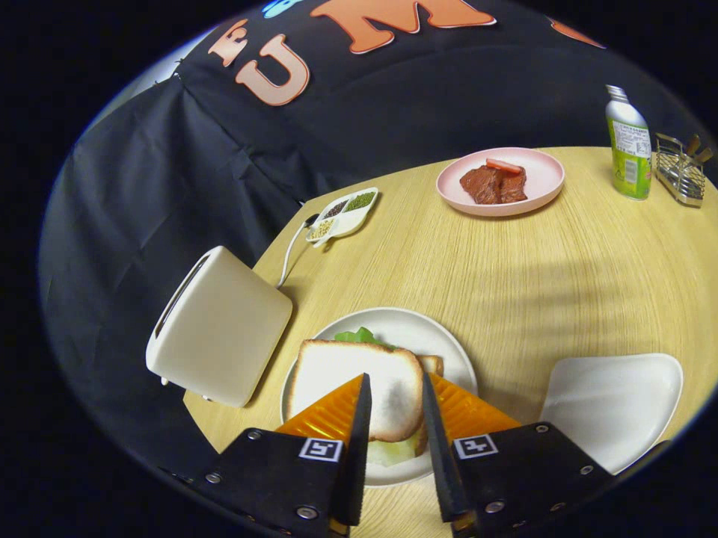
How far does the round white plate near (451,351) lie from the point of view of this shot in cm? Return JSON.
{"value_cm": 17.8}
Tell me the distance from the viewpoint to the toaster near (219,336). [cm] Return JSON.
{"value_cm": 26.3}
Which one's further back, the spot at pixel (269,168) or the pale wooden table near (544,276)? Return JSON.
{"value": "spot at pixel (269,168)"}
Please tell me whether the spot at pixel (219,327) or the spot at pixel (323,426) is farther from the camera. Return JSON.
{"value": "spot at pixel (219,327)"}
